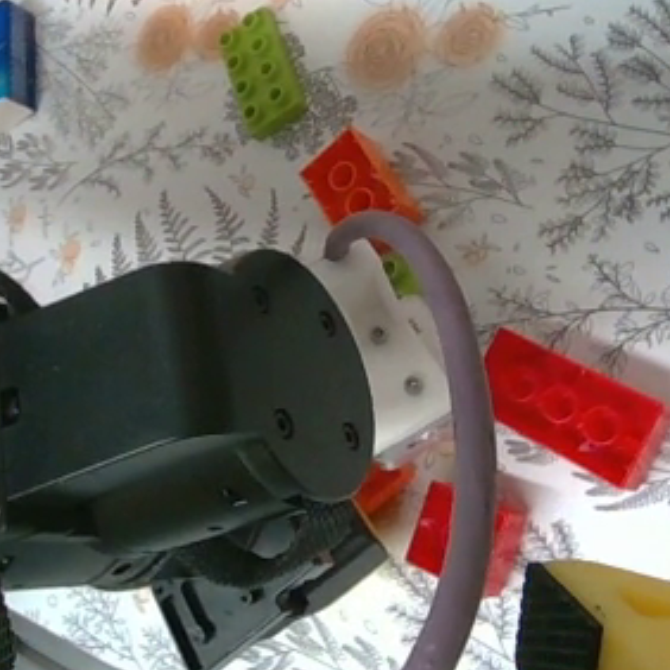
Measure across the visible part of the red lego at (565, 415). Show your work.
True span: about 3.0 cm
Edges: (549, 447), (589, 368)
Span in pixels = sqrt((589 - 549)^2 + (447 - 368)^2) = 89 px
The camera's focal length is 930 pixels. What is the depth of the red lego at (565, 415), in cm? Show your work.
Distance = focal length * true span / span in pixels = 930 * 3.0 / 89 = 31.3 cm
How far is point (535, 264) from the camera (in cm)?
36.0
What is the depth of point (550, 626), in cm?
8.6
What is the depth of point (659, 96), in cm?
34.7
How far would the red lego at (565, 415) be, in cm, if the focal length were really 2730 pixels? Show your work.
Distance = focal length * true span / span in pixels = 2730 * 3.0 / 89 = 92.0 cm
